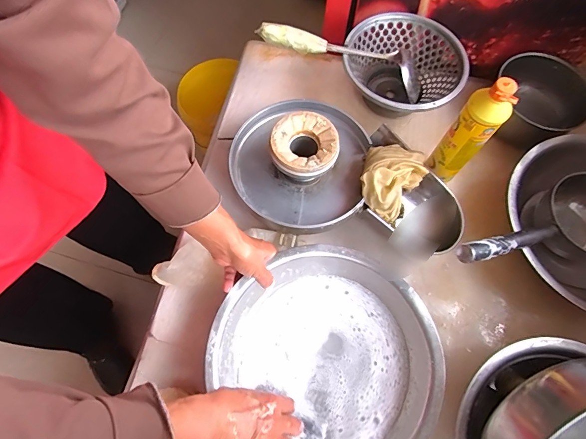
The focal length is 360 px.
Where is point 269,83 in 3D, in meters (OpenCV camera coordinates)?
(-0.048, -0.284, 0.757)

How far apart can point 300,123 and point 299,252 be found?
204 mm

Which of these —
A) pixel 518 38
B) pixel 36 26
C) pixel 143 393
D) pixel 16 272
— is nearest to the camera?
pixel 36 26

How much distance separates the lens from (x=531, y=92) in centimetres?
75.6

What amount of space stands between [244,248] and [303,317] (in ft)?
0.560

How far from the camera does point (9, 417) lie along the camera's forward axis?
0.862ft

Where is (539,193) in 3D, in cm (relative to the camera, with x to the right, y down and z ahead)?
(47.3, -4.9, 69.5)

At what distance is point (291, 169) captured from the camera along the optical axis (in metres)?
0.547

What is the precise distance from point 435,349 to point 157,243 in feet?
2.552

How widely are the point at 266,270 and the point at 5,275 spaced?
0.383m

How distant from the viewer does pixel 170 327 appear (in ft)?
1.879

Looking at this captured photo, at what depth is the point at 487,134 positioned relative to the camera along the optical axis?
0.525 meters

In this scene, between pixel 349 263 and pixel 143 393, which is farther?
pixel 349 263

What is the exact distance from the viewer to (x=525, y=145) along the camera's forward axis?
27.26 inches

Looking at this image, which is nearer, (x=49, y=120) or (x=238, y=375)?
(x=49, y=120)

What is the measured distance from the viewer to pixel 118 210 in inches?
37.74

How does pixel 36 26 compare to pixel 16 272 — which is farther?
pixel 16 272

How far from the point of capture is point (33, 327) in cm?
76.6

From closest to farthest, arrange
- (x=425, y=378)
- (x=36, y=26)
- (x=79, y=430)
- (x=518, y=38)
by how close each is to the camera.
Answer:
(x=36, y=26) → (x=79, y=430) → (x=425, y=378) → (x=518, y=38)

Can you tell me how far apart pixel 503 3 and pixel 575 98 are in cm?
23.6

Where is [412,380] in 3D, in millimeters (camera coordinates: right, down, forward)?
(171, 232, 521)

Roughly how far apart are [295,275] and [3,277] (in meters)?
0.429

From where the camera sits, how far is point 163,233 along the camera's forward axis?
40.22 inches
